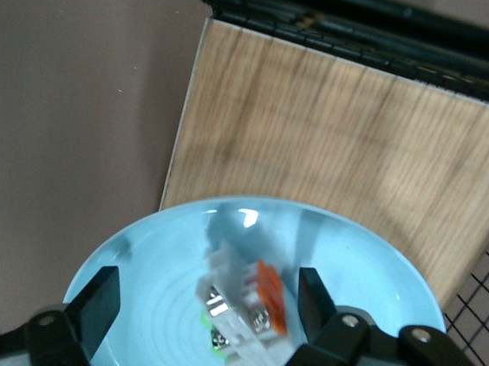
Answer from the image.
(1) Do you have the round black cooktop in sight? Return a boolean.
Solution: False
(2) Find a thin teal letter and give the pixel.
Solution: I'd need a view that shows the thin teal letter, and this one doesn't.
(3) Sideways and up-down adjustment to point the claw at the plate near (x=149, y=253)? Roughly is fine.
Solution: You'd go 3cm to the left and 2cm up.
